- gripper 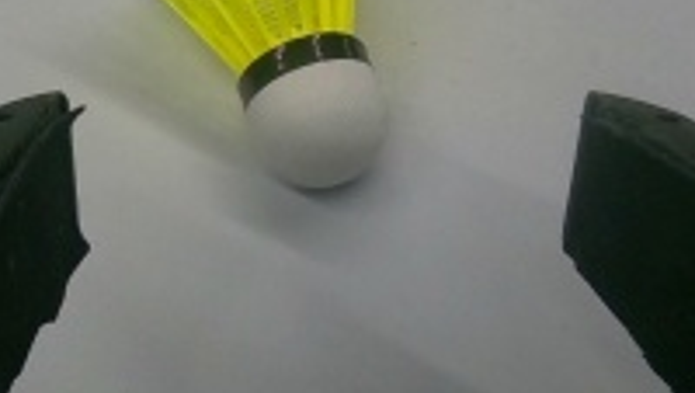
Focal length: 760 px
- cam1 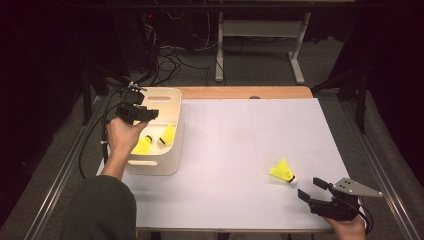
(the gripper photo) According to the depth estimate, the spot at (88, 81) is 17.2 centimeters from the camera.
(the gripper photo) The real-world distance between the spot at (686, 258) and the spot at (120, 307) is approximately 9.5 centimeters.
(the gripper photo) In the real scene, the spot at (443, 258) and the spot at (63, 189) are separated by 7.4 centimeters, point to point.
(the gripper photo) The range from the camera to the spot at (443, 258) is 14.2 centimeters.
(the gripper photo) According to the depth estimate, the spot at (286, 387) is 12.9 centimeters from the camera.
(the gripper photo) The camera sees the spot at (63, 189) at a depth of 9.1 centimeters.
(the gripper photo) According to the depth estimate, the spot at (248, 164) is 15.6 centimeters from the camera.
